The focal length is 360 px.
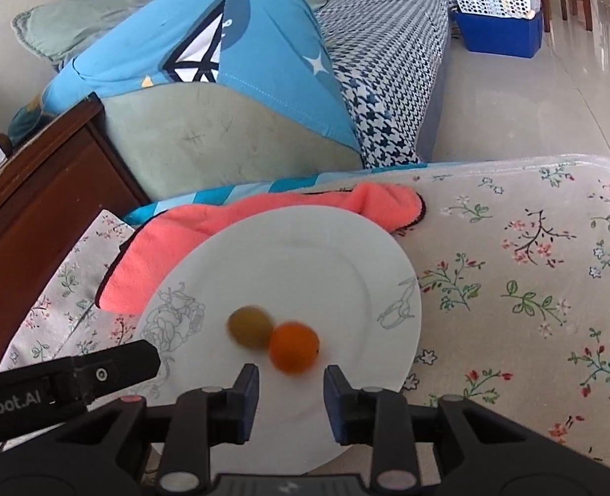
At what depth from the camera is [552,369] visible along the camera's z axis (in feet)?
0.515

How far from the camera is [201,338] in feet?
0.810

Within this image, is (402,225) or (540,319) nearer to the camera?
(540,319)

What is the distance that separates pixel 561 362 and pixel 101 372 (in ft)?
0.716

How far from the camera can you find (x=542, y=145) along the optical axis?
798mm

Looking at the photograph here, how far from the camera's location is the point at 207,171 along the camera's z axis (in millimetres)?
443

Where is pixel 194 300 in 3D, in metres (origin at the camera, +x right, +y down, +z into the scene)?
(-0.084, 0.039, 0.272)

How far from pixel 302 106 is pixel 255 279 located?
0.578 ft

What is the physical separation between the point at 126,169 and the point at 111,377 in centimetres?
44.7

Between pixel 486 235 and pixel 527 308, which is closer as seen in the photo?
pixel 527 308

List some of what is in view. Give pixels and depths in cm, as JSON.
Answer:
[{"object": "brown fruit", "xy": [249, 326], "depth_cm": 22.3}, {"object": "white plate", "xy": [342, 250], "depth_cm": 25.2}]

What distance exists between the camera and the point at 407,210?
0.266m

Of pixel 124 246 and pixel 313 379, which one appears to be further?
pixel 124 246

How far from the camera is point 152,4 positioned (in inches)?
12.02

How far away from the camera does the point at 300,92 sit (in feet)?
1.074

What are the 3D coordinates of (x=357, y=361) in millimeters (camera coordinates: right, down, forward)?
(29, 61, 193)

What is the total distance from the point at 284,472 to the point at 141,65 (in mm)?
404

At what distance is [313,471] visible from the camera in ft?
0.524
